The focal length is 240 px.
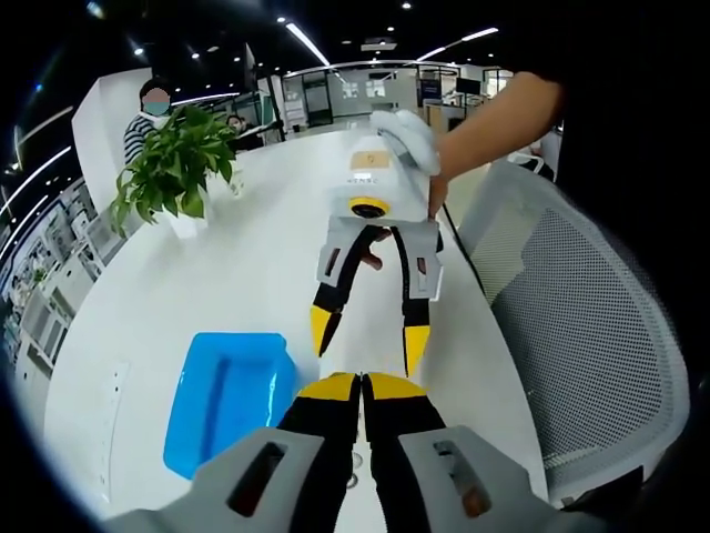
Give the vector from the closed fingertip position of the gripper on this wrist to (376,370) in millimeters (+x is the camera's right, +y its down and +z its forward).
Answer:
(14, 50, 117)

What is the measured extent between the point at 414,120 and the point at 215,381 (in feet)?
1.073

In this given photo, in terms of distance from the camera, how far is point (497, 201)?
31.4 centimetres

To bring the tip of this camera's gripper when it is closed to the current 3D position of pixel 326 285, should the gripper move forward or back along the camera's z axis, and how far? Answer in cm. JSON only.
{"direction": "forward", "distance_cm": 9.1}

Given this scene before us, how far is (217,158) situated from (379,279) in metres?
0.457

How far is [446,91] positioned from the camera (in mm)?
4276

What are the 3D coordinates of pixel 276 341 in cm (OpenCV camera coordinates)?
(-8.3, 7.3, 21.4)

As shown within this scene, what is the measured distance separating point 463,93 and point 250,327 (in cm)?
577.7

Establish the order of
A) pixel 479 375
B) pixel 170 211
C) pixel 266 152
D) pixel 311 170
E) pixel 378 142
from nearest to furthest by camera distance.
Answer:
1. pixel 378 142
2. pixel 479 375
3. pixel 170 211
4. pixel 311 170
5. pixel 266 152

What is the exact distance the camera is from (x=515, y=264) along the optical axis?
0.289m

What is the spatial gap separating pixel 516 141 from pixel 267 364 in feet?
1.252

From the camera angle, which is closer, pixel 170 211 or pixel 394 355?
pixel 394 355

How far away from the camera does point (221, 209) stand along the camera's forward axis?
2.059 ft

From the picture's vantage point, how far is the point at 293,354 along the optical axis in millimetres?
254

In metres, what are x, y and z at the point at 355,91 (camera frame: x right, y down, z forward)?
(-0.123, -4.492, 4.761)

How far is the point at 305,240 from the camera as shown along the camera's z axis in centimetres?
43.2

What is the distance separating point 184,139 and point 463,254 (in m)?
0.631

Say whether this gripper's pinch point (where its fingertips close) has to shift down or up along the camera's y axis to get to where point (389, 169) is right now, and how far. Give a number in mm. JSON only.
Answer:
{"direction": "up", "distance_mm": 118}

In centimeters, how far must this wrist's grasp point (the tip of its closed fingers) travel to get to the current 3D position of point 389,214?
10.6

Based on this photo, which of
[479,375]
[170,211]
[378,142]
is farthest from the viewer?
[170,211]

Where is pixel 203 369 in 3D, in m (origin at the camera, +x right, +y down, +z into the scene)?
(-0.183, 0.118, 0.210)

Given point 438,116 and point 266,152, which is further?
point 438,116

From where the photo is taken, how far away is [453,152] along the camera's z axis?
21.6 centimetres

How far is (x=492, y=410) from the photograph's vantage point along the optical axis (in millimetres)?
176

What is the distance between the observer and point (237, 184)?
2.086ft

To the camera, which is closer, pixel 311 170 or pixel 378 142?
pixel 378 142

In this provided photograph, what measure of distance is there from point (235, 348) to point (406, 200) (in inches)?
9.20
